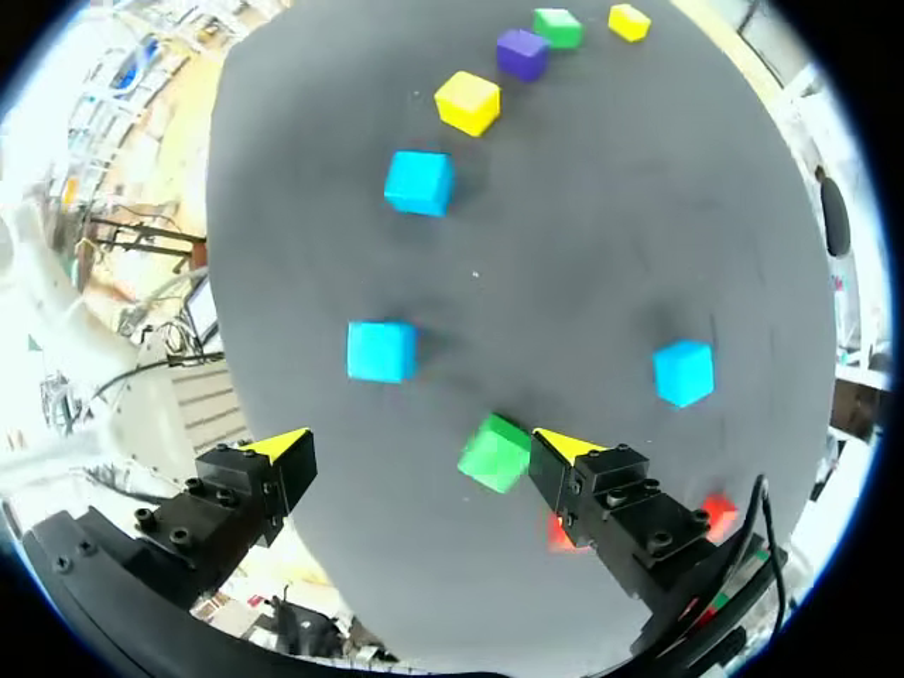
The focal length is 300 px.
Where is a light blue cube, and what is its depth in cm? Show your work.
Location: (382, 346)
Edges: (382, 322), (382, 382)
Span in the image = 382 - 322 = 60 px
True span: about 3.1 cm
Distance = focal length * true span / span in the image = 300 * 3.1 / 60 = 15.5 cm
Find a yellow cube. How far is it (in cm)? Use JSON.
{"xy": [469, 99], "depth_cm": 14.0}
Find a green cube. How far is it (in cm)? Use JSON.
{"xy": [497, 452], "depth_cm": 14.6}
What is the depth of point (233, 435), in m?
0.46
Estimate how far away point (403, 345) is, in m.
0.16
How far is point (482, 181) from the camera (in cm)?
17.0
